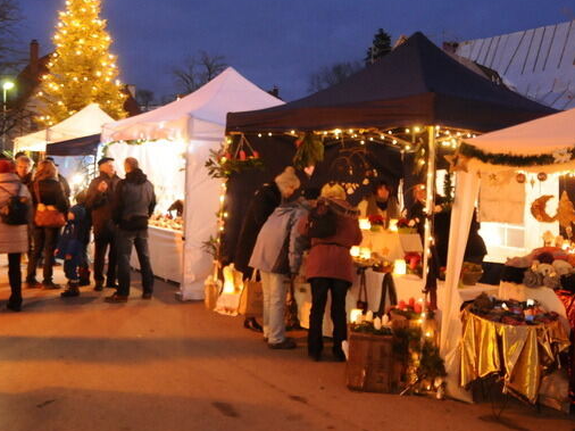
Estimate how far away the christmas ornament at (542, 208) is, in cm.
662.5
